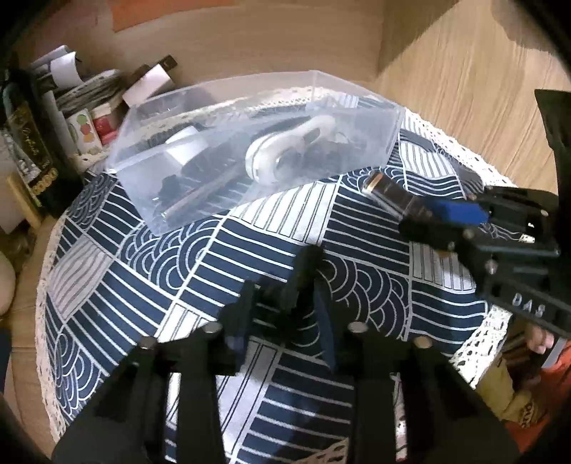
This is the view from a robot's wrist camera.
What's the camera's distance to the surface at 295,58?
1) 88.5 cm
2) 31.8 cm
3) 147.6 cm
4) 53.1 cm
2) 31.8 cm
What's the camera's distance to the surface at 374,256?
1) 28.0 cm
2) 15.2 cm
2) 15.2 cm
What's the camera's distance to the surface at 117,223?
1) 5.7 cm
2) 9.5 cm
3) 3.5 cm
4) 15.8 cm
4) 15.8 cm
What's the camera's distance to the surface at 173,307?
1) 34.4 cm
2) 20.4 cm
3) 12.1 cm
3) 12.1 cm
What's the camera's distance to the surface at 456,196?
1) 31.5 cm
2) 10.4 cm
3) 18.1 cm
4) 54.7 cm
3) 18.1 cm
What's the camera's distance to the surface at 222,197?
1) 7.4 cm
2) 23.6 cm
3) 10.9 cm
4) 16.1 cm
4) 16.1 cm
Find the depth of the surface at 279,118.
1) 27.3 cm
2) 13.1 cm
2) 13.1 cm
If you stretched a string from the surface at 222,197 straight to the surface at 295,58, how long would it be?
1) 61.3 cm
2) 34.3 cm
2) 34.3 cm
